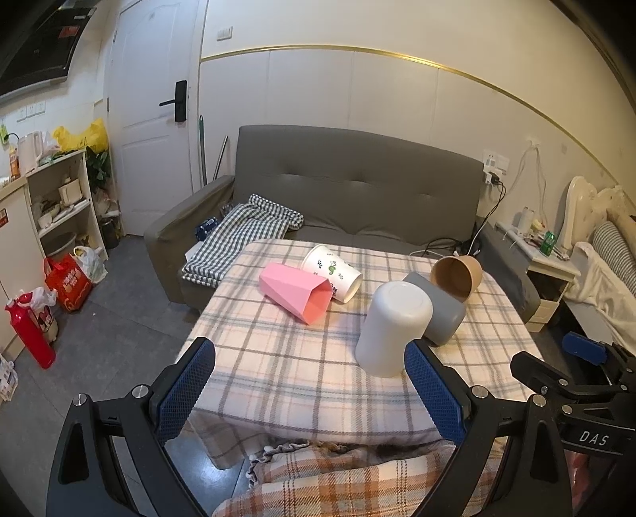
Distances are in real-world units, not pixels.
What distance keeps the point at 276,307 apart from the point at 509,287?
82.1 cm

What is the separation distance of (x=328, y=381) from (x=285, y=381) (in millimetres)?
50

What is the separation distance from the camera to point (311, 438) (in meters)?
0.209

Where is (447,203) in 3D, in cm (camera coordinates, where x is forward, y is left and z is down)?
(93.0, -61.4, -30.2)

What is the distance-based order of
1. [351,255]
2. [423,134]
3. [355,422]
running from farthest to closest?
[423,134] > [351,255] > [355,422]

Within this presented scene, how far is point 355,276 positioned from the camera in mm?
352

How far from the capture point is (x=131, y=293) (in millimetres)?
1070

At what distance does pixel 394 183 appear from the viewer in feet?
3.117

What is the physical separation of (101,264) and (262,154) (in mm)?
1216

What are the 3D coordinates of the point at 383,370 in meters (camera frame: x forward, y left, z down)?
(0.261, -0.088, 0.115)

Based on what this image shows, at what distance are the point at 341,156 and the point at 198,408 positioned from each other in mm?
1003

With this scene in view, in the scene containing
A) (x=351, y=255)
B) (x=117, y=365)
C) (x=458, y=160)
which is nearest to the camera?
(x=351, y=255)

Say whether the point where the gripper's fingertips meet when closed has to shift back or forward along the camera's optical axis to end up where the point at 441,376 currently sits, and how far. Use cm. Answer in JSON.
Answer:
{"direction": "back", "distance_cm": 5.5}

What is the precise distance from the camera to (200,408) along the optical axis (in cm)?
21.6

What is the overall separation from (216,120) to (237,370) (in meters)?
1.255

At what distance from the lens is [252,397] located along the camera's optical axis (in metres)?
0.237

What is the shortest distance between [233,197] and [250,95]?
53.4 cm

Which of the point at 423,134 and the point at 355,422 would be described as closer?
the point at 355,422

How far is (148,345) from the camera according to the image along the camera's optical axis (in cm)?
83.2

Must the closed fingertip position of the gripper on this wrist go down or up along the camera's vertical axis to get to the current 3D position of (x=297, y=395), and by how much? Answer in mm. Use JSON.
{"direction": "down", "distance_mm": 101}

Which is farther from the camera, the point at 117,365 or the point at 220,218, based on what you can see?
the point at 220,218

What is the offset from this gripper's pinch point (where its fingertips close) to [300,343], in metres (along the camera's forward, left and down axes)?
(0.178, 0.010, 0.058)

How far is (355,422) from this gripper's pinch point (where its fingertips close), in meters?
0.159

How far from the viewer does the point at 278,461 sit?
182 millimetres

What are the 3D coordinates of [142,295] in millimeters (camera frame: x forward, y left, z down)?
(1065, 873, 123)

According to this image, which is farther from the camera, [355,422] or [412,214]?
[412,214]

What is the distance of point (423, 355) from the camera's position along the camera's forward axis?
0.298 ft
